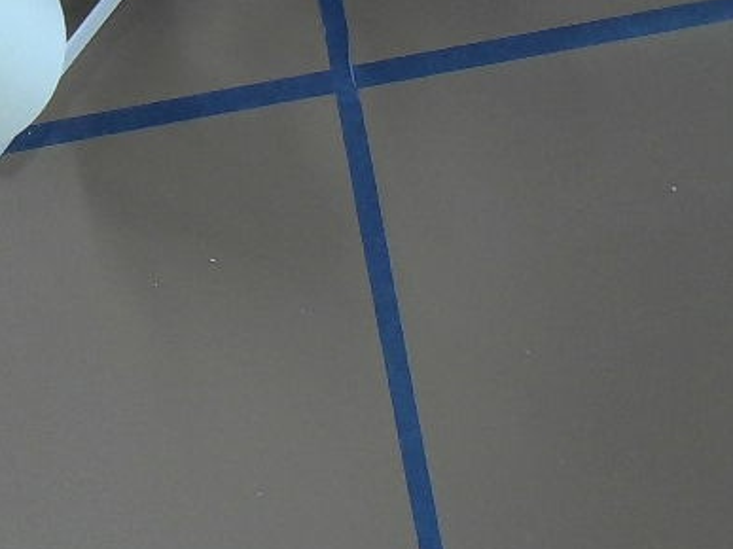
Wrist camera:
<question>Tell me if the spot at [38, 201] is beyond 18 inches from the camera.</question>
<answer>No</answer>
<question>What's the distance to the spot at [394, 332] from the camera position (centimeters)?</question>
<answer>36.5 centimeters</answer>
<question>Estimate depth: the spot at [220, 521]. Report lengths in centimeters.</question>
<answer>36.3 centimeters</answer>
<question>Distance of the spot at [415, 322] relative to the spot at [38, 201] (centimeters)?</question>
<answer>16.3 centimeters</answer>
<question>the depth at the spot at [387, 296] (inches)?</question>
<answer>14.4 inches</answer>
